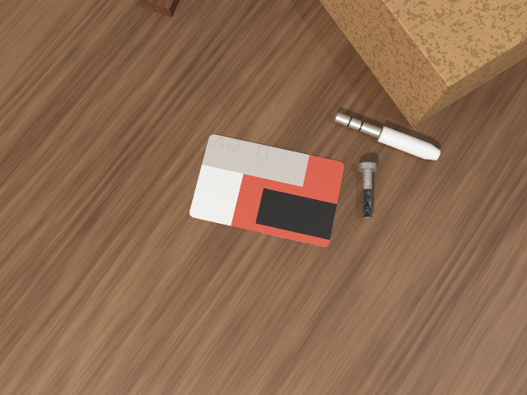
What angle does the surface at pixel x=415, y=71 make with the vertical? 0 deg
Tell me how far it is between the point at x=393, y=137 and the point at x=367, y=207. 47 millimeters
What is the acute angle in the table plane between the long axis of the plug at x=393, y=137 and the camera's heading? 69 deg
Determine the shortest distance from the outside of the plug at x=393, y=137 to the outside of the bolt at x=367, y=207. 15 millimeters
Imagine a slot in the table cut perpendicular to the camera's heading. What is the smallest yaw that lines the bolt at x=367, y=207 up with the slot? 87 deg
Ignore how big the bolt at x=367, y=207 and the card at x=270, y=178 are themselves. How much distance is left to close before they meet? 8 millimeters
